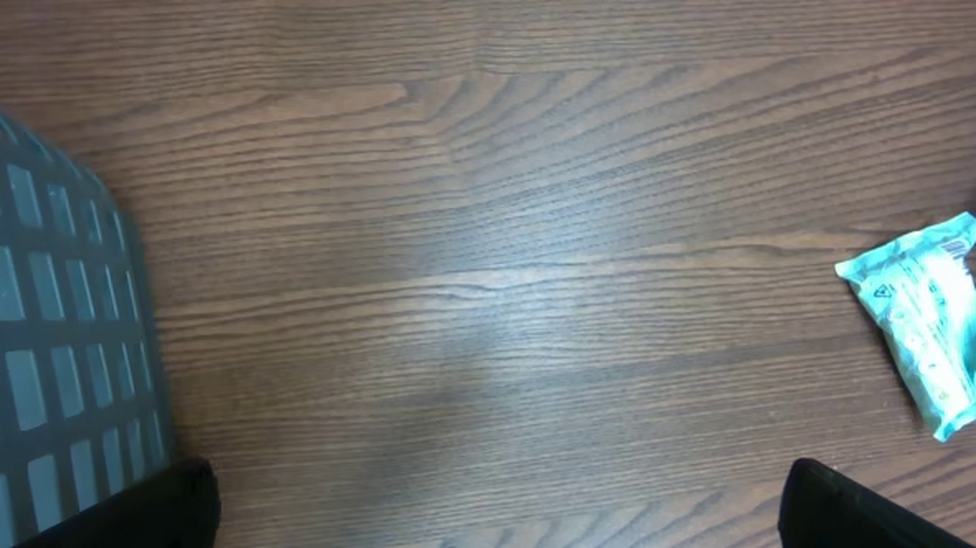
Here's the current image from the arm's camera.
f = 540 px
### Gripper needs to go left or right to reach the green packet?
right

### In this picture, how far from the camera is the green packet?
35.9 cm

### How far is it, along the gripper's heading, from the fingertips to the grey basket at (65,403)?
9.0 cm

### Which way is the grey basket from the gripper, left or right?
left

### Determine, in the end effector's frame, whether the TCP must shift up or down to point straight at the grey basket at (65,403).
down

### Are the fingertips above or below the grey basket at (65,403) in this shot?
below

